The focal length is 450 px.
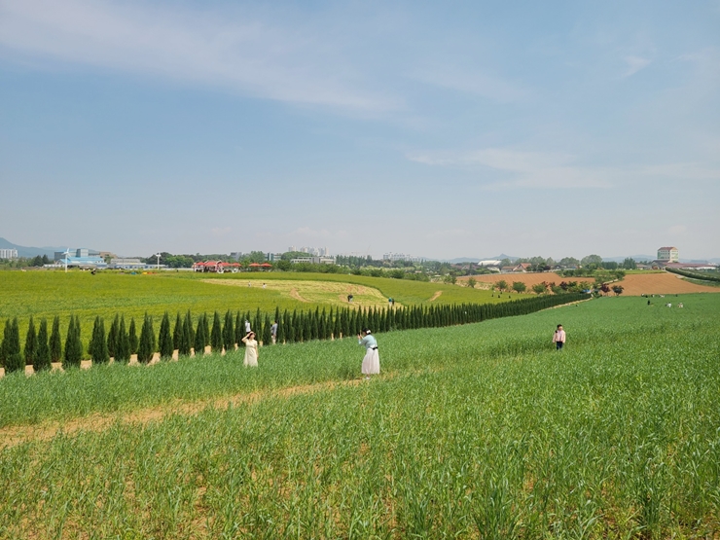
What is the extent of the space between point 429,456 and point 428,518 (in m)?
1.55

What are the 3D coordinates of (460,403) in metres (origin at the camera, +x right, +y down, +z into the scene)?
(1.91, 2.53, 8.52)

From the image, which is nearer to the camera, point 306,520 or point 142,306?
point 306,520

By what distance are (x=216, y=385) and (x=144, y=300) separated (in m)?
38.8

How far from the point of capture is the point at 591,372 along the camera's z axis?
1151 centimetres

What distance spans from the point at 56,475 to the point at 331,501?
3470 millimetres

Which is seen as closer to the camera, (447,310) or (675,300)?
(447,310)

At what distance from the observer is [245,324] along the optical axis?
28.9 m

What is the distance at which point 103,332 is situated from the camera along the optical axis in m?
22.0

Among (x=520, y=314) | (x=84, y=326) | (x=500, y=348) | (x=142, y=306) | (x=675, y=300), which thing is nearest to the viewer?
(x=500, y=348)

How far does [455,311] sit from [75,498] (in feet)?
161

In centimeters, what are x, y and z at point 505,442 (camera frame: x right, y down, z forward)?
(195, 231, 602)

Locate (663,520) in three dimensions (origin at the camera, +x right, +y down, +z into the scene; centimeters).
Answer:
(282, 233, 418)

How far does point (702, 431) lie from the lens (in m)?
6.34

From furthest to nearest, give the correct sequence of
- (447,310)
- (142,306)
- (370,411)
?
(447,310), (142,306), (370,411)

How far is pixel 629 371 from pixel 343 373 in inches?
338

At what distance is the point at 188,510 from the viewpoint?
4.72 m

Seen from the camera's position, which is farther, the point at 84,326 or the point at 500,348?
the point at 84,326

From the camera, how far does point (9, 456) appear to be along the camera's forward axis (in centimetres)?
592

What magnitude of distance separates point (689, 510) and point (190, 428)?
6.41 m

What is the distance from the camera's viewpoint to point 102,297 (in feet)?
150

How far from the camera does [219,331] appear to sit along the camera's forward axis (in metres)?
27.9

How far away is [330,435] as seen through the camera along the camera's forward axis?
6.46m
